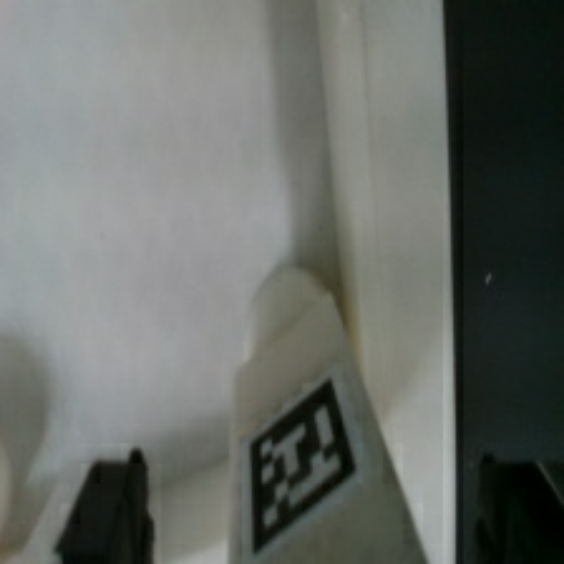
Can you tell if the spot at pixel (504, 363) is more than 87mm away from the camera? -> Yes.
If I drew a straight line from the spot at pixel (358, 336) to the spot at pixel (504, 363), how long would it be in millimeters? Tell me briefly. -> I get 75mm.
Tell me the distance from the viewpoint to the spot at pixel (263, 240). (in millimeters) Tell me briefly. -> Approximately 131mm.
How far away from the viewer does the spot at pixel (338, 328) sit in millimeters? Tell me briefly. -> Approximately 98mm.
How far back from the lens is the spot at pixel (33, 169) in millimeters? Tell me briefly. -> 119mm or so.
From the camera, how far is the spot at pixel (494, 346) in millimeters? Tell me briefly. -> Roughly 153mm from the viewpoint.
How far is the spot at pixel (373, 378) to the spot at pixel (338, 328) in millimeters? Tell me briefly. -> I get 24mm.
